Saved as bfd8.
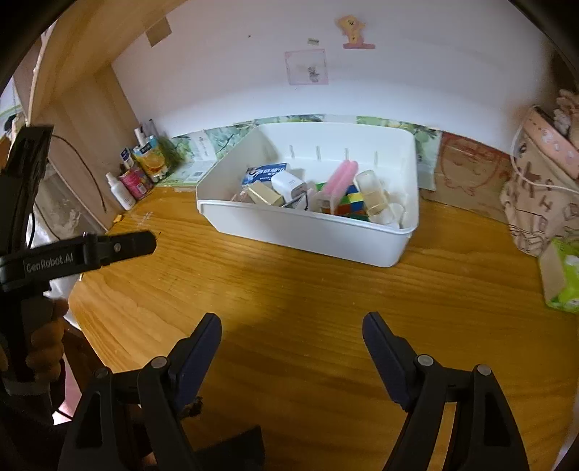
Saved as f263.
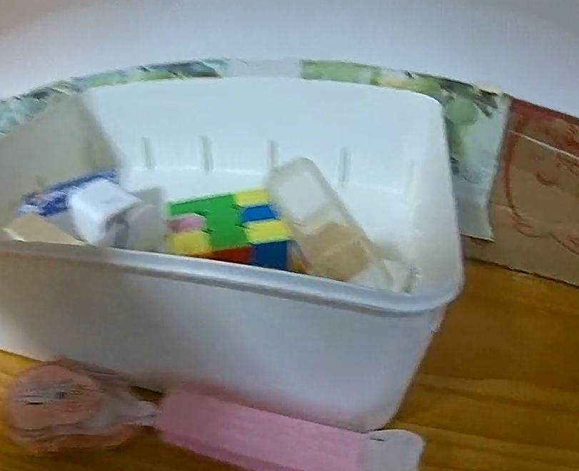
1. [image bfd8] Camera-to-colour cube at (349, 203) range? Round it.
I'd estimate 11 inches.
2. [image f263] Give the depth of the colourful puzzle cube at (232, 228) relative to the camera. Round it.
It's roughly 8 inches from the lens.
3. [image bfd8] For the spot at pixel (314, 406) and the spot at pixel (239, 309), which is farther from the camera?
It's the spot at pixel (239, 309).
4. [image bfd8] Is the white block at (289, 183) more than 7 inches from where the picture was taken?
Yep
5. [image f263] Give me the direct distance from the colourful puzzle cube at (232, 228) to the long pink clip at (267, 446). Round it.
I get 4 inches.
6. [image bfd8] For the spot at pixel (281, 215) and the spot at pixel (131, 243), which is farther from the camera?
The spot at pixel (281, 215).
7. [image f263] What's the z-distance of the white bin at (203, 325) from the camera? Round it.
Its depth is about 6 inches.
